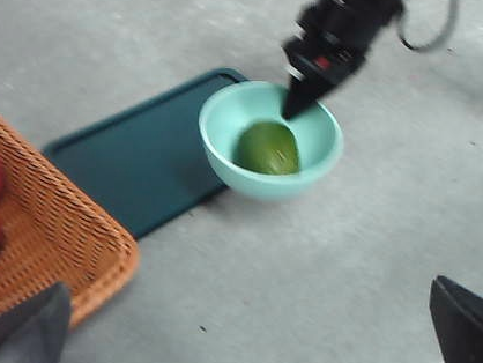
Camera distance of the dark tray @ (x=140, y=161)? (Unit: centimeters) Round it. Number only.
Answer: 56
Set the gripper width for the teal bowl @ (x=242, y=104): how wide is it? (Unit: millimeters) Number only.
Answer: 129
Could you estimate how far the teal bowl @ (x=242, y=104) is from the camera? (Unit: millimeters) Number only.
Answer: 519
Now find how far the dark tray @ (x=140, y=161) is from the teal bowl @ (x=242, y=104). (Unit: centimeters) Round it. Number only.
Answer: 13
